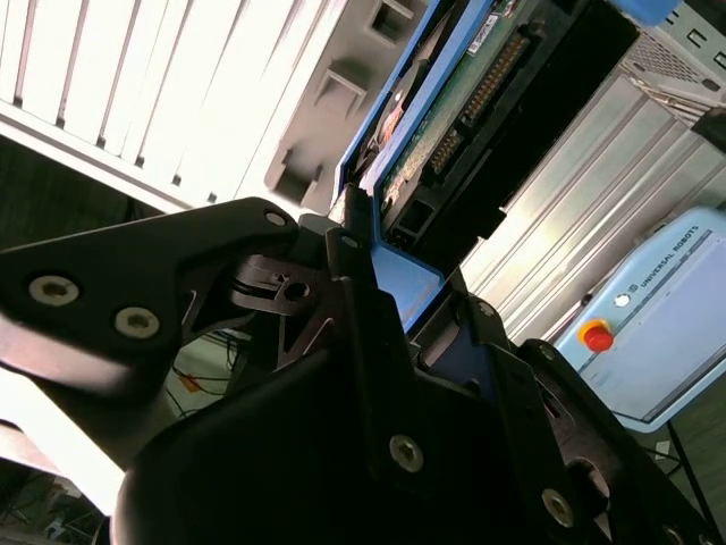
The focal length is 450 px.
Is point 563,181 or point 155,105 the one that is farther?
point 563,181

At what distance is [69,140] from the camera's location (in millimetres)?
445

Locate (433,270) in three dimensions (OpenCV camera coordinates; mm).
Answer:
(21, 1, 134)

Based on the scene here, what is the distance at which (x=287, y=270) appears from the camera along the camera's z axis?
0.109m

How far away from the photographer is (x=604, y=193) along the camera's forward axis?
18.41 inches

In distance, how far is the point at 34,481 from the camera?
1.911 m

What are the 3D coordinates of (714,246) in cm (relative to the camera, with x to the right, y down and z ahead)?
(36.8, -2.3, 46.3)

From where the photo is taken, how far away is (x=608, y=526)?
0.307ft

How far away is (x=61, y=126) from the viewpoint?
442 millimetres

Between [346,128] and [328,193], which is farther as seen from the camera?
[328,193]

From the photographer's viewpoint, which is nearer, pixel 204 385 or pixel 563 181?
pixel 563 181

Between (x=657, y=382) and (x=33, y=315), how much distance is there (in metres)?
0.678

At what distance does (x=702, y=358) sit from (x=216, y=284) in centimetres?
65.0

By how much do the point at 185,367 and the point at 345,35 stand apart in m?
1.393

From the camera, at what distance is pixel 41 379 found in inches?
2.65

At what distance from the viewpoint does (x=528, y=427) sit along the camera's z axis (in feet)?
0.285

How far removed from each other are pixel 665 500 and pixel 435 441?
2.31 inches

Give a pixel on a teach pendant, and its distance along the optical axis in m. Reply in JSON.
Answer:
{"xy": [647, 329], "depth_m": 0.520}
